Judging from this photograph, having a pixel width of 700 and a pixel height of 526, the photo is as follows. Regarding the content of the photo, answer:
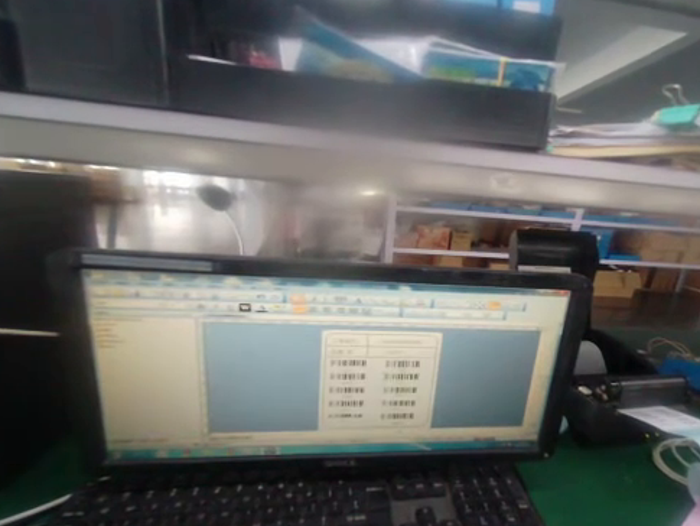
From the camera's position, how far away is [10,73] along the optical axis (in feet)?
1.137

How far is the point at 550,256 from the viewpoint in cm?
84.9

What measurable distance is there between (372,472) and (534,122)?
18.40 inches

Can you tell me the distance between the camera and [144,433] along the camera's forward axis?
1.442 ft

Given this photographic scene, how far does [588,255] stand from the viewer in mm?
846

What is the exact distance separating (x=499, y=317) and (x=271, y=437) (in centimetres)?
26.5

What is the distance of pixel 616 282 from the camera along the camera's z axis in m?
4.614

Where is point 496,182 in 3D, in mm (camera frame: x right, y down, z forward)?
(124, -90, 381)

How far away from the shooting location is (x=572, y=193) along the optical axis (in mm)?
390

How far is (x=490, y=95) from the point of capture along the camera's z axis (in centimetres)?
32.5

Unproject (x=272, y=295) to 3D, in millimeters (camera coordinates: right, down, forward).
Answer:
(-62, 39, 410)

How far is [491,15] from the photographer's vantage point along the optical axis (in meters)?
0.338

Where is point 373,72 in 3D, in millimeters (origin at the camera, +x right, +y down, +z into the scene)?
(20, -168, 334)

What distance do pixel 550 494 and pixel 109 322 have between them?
0.519 m

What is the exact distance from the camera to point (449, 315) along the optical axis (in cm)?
41.1

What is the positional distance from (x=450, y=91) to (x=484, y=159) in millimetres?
70

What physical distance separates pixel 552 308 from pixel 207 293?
30.6 cm
